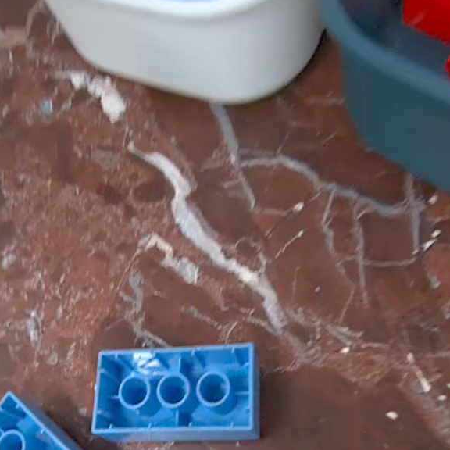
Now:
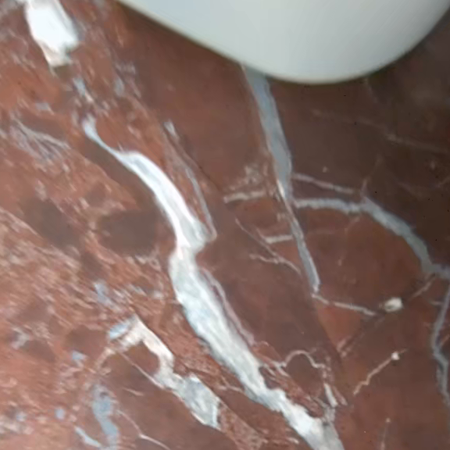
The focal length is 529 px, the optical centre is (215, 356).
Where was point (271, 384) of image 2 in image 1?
[228, 257]
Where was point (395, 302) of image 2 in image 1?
[299, 206]
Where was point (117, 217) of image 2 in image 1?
[144, 186]
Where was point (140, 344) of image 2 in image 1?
[154, 246]
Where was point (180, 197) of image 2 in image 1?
[177, 171]
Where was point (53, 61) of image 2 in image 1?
[113, 119]
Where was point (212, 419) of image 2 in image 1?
[194, 280]
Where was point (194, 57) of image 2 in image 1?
[186, 104]
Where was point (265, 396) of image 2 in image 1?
[224, 264]
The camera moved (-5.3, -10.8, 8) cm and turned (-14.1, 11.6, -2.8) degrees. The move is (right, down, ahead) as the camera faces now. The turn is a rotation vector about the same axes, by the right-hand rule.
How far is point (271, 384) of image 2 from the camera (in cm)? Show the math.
Same point in image 1: (228, 257)
Lens distortion: small, but non-square pixels can throw off triangulation
Estimated depth ≈ 14.2 cm
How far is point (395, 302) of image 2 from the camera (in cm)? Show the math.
Same point in image 1: (299, 206)
Lens distortion: small, but non-square pixels can throw off triangulation
Estimated depth ≈ 14.3 cm
